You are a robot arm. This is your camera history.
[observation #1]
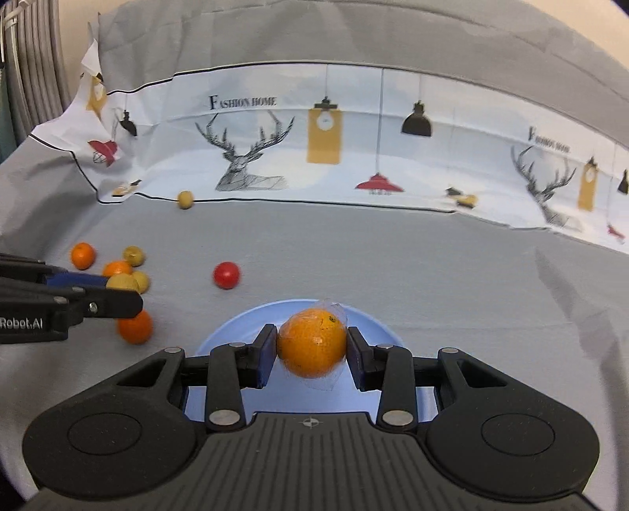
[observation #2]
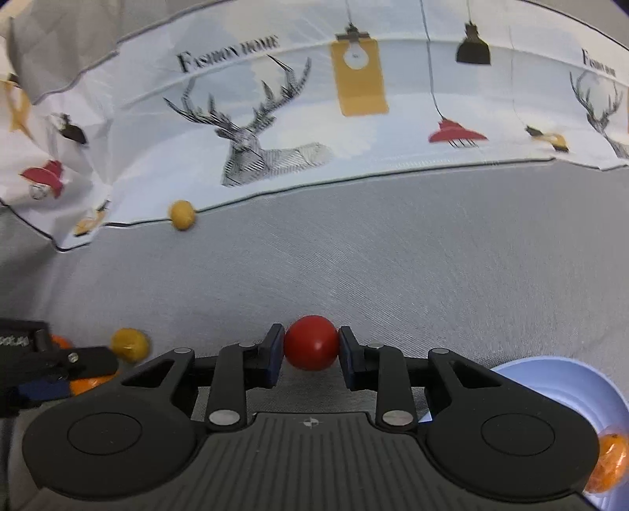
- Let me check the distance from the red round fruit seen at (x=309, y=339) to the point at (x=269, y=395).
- 6.7 cm
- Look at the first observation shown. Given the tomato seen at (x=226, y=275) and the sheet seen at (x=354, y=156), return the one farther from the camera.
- The sheet
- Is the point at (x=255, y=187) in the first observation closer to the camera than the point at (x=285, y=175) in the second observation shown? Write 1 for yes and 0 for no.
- 0
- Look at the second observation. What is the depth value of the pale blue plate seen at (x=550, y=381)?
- 12.3 cm
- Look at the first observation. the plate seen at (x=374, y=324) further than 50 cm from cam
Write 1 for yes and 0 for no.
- 0
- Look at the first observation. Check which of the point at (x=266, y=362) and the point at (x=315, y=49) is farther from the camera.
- The point at (x=315, y=49)
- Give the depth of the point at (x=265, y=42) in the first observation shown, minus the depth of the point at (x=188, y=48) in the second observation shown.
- 14.0 cm
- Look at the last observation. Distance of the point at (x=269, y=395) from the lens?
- 16.8 cm
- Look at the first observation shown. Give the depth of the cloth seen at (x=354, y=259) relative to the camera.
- 35.8 cm
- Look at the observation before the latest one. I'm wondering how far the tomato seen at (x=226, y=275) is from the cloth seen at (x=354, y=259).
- 15.3 cm
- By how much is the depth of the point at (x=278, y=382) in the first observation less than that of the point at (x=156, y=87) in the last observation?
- 4.6 cm
